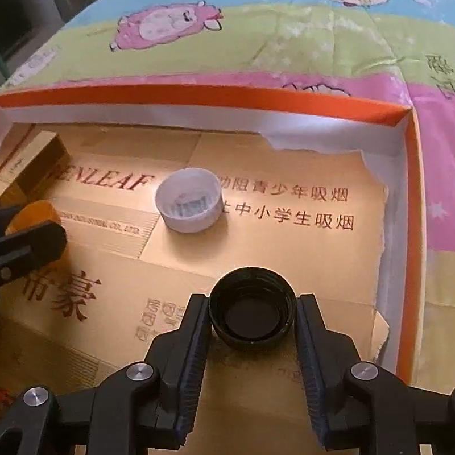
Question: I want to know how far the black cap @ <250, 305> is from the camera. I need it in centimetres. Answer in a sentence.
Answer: The black cap @ <250, 305> appears at a camera distance of 11.9 cm.

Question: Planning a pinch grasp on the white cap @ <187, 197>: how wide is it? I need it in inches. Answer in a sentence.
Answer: From the image, the width of the white cap @ <187, 197> is estimated at 1.2 in.

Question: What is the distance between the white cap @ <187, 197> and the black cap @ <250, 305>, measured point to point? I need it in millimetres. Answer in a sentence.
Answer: The vector from the white cap @ <187, 197> to the black cap @ <250, 305> has a length of 60 mm.

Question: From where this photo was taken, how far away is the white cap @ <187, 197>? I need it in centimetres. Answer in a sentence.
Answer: The camera sees the white cap @ <187, 197> at a depth of 15.5 cm.

